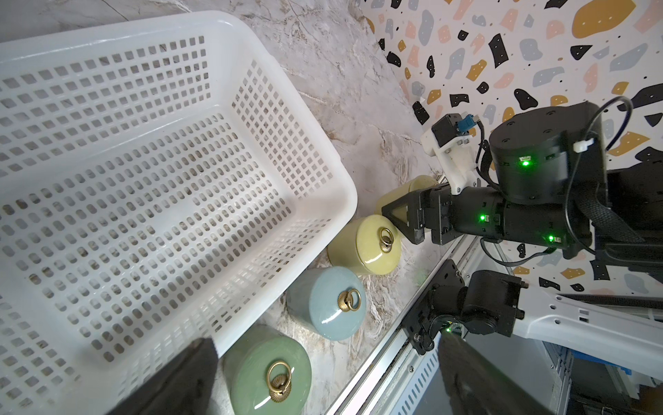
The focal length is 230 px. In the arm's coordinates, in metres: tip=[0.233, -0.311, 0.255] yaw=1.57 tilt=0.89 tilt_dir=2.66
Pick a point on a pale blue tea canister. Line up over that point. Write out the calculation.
Pale blue tea canister: at (325, 296)
Spot straight below the gripper: (252, 315)
Gap right in the image ≈ 0.083 m
Gap up in the image ≈ 0.015 m
Image right, in the arm's axes = (cos(yaw), sin(yaw)) = (cos(1.57), sin(1.57)) = (0.001, 1.000)
Image up, in the arm's axes = (-sin(yaw), cos(yaw)) = (-1.000, 0.001)
Move = gap right * image right + gap up * image up = 0.083 * (0.001, 1.000) + 0.015 * (-1.000, 0.001) = (-0.015, 0.083) m
Target = tip + move = (0.233, -0.311) + (-0.015, 0.083) = (0.218, -0.228) m
Distance to move = sqrt((-0.015)^2 + 0.083^2) = 0.084 m
Lined up to begin with (within 0.02 m)? 0.084 >= 0.02, so no
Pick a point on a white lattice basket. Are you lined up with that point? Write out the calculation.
White lattice basket: at (178, 191)
Spot straight below the gripper: (252, 315)
Gap right in the image ≈ -0.080 m
Gap up in the image ≈ 0.131 m
Image right, in the arm's axes = (cos(yaw), sin(yaw)) = (cos(1.57), sin(1.57)) = (0.001, 1.000)
Image up, in the arm's axes = (-sin(yaw), cos(yaw)) = (-1.000, 0.001)
Move = gap right * image right + gap up * image up = -0.080 * (0.001, 1.000) + 0.131 * (-1.000, 0.001) = (-0.131, -0.080) m
Target = tip + move = (0.233, -0.311) + (-0.131, -0.080) = (0.102, -0.391) m
Distance to move = sqrt((-0.131)^2 + (-0.080)^2) = 0.153 m
Lined up (within 0.02 m)? 0.153 >= 0.02, so no
